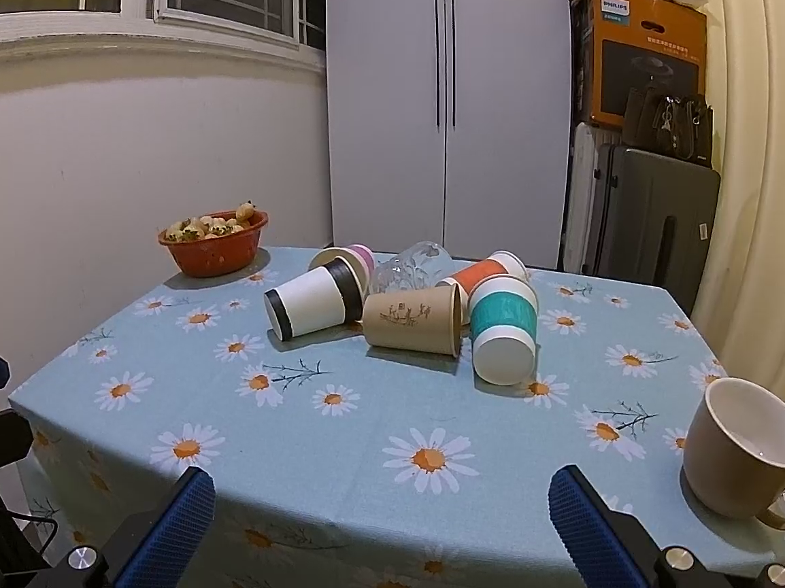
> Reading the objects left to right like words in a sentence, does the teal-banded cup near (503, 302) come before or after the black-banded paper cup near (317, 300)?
After
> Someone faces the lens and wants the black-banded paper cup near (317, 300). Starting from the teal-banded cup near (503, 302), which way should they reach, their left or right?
Right
